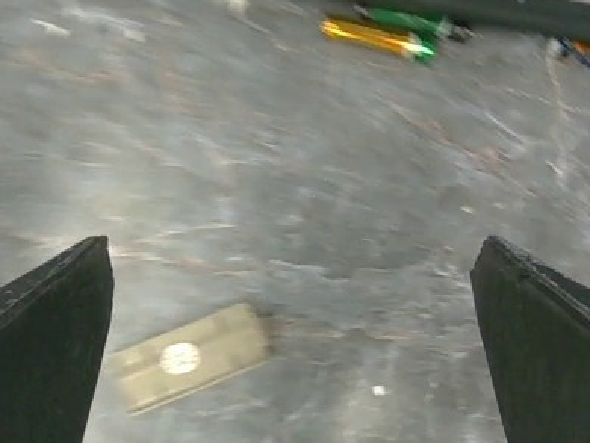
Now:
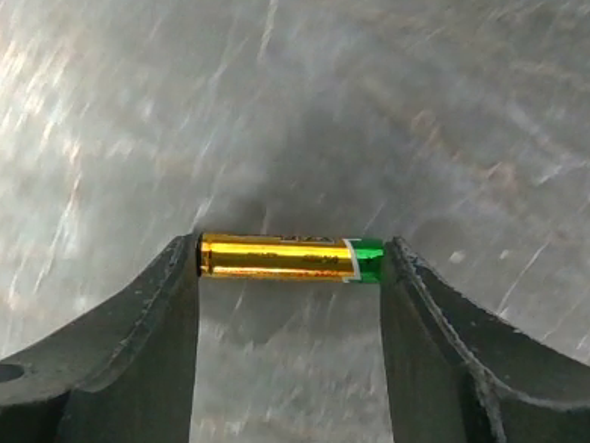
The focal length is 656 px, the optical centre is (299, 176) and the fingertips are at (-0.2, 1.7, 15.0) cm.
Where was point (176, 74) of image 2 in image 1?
[282, 115]
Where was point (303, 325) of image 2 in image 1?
[374, 263]
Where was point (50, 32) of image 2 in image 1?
[209, 99]
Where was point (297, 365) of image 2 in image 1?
[372, 288]
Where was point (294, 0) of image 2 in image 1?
[346, 66]
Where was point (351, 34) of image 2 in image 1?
[382, 80]
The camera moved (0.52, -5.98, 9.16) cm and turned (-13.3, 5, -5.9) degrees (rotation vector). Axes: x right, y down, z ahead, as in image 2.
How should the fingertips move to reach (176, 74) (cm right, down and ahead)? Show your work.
Match in image 1: (282, 115)
Lens distortion: small
With the camera's turn undone = (282, 115) rotated by (13.3, -5, 5.9) degrees = (237, -50)
Disparity in y = -50 - 74 = -124 px
Pixels from centre = -50 - 176 = -226 px
Depth = (focal length × move down - pixels from centre × move ahead) / disparity = (656 × (-5.98) - (-226) × 9.16) / (-124) = (-3922.88 - (-2070.16)) / (-124) = -1852.72 / (-124) = 14.9 cm
Right of the camera = (x - centre x) × depth / focal length = (176 - 299) × 14.9 / 656 = -2.8 cm
Down from the camera = (y - centre y) × depth / focal length = (74 - 176) × 14.9 / 656 = -2.3 cm
Offset = (right, down, depth) - fingertips = (-2.8, -2.3, 14.9) - (-0.2, 1.7, 15.0) = (-2.6, -4.0, -0.1) cm
Would the fingertips close on that exact spot? no
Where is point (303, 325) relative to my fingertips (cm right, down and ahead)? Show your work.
Match in image 1: (374, 263)
Lens distortion: small
With the camera's turn undone = (374, 263) rotated by (13.3, -5, 5.9) degrees = (315, 114)
Disparity in y = 114 - 325 = -211 px
Pixels from centre = 114 - 176 = -62 px
Depth = (focal length × move down - pixels from centre × move ahead) / disparity = (656 × (-5.98) - (-62) × 9.16) / (-211) = (-3922.88 - (-567.92)) / (-211) = -3354.96 / (-211) = 15.9 cm
Right of the camera = (x - centre x) × depth / focal length = (303 - 299) × 15.9 / 656 = 0.1 cm
Down from the camera = (y - centre y) × depth / focal length = (325 - 176) × 15.9 / 656 = 3.6 cm
Offset = (right, down, depth) - fingertips = (0.1, 3.6, 15.9) - (-0.2, 1.7, 15.0) = (0.3, 1.9, 0.9) cm
Would the fingertips close on that exact spot? no
